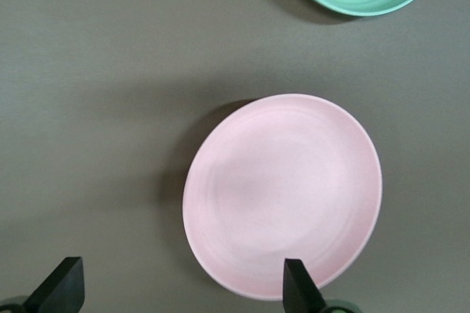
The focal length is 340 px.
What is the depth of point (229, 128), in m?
0.303
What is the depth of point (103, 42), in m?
0.280
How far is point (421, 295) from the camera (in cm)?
41.5
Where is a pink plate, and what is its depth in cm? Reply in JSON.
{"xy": [282, 195], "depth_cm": 34.0}
